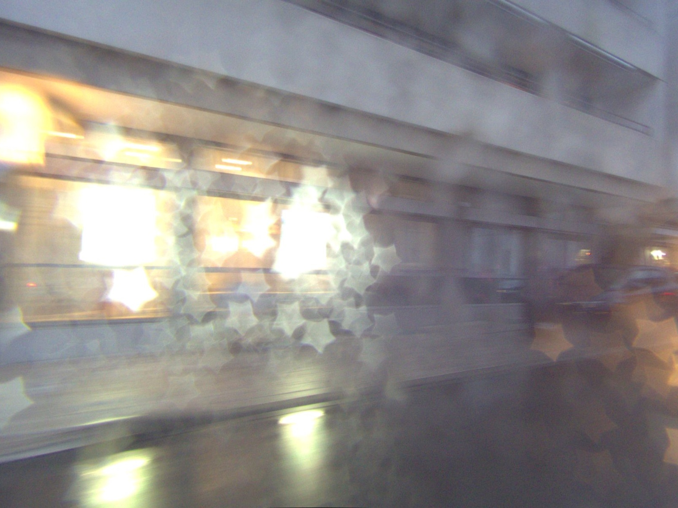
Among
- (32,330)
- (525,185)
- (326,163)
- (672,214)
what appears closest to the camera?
(32,330)

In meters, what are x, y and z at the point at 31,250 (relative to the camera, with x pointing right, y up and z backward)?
(-4.54, 0.05, -5.96)

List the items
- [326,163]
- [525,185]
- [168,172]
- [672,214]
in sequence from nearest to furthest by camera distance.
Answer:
[168,172] < [326,163] < [525,185] < [672,214]

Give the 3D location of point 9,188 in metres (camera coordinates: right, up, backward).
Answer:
(-4.93, 0.94, -6.04)

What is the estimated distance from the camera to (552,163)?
33.4ft

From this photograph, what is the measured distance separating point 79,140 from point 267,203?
3.46m

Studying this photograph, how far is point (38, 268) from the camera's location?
6027 millimetres

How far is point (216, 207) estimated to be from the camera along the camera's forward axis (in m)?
7.77

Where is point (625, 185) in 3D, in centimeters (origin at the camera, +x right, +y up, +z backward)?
(794, 182, -1198)

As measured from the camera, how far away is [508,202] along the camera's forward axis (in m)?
12.2

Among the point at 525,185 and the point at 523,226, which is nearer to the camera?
the point at 525,185

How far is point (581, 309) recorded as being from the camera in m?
8.27

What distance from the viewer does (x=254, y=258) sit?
825cm

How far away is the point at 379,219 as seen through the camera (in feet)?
32.3

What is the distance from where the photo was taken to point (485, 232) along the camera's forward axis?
11822 millimetres

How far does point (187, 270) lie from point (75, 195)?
6.71 ft

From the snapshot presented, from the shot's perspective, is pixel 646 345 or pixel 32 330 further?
pixel 646 345

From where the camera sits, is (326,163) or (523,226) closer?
(326,163)

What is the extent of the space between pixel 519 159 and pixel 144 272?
8.08 m

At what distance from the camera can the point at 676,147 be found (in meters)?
14.4

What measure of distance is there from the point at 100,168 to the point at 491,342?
739 cm

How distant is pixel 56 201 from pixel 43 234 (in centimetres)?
51

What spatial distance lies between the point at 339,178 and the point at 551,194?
23.1ft
